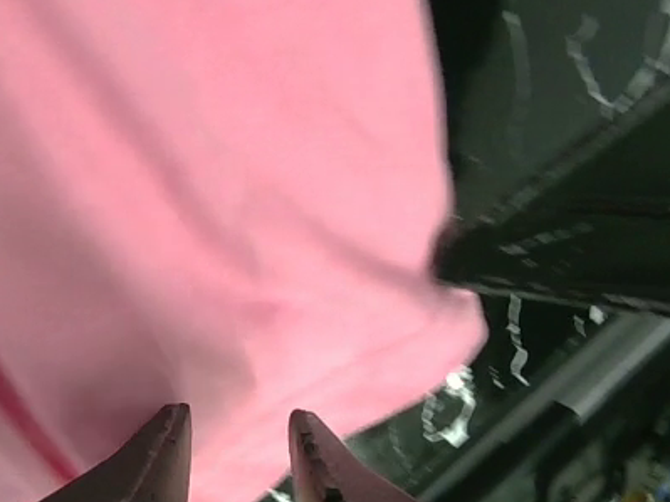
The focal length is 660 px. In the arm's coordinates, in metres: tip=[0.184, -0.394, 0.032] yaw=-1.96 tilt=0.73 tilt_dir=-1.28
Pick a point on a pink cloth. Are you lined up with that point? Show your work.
Pink cloth: pixel (46, 188)
Spot straight below the gripper: (205, 403)
Error right in the picture ≈ -0.034 m
Error up in the picture ≈ 0.056 m
Picture right, in the arm's axes = (cos(yaw), sin(yaw)) = (cos(-1.96), sin(-1.96)) = (-0.379, -0.925)
Picture up, in the arm's axes = (-sin(yaw), cos(yaw)) = (0.925, -0.379)
Move = error right * picture right + error up * picture up = -0.034 * (-0.379, -0.925) + 0.056 * (0.925, -0.379) = (0.065, 0.010) m
Target = tip + move = (0.184, -0.394) + (0.065, 0.010) = (0.249, -0.384) m
Length of the move = sqrt(0.065^2 + 0.010^2) = 0.066 m
Lined up (within 0.02 m)? 0.066 >= 0.02, so no
